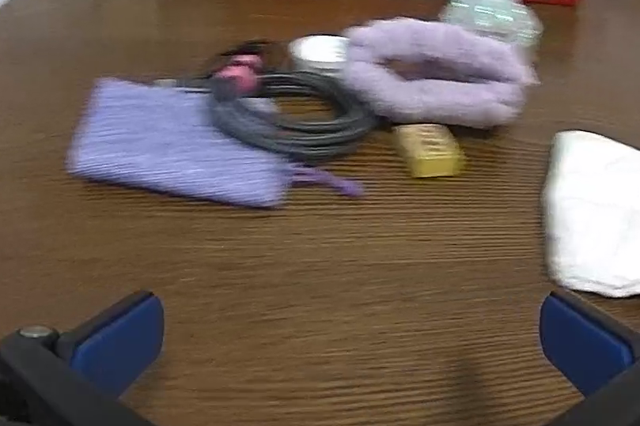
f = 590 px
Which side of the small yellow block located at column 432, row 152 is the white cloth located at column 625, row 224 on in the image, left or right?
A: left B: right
B
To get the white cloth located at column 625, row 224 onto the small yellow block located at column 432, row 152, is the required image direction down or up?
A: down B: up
B
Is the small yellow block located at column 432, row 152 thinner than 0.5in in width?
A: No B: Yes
A
